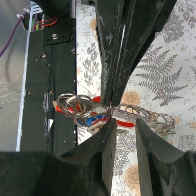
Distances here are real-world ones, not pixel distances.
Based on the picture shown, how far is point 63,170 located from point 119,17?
0.093 metres

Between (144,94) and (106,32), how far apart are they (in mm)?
257

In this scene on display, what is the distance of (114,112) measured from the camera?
158mm

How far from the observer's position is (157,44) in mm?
376

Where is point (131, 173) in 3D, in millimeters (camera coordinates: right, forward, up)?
(61, 312, -138)

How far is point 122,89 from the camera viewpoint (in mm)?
130

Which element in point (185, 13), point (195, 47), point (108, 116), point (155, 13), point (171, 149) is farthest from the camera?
point (185, 13)

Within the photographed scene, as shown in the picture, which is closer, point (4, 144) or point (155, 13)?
point (155, 13)

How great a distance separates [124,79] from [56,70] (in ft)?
1.077

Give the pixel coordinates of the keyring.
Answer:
(143,116)

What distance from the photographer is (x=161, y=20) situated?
0.466 feet

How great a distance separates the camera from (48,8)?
1.454ft

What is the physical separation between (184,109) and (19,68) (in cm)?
39.0

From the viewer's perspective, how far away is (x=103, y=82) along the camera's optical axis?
0.130 metres

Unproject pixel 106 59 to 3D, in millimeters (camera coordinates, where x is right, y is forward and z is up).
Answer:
(6, 121, 26)

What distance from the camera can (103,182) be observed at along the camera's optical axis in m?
0.081

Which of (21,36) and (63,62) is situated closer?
(63,62)

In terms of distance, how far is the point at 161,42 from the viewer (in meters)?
0.375
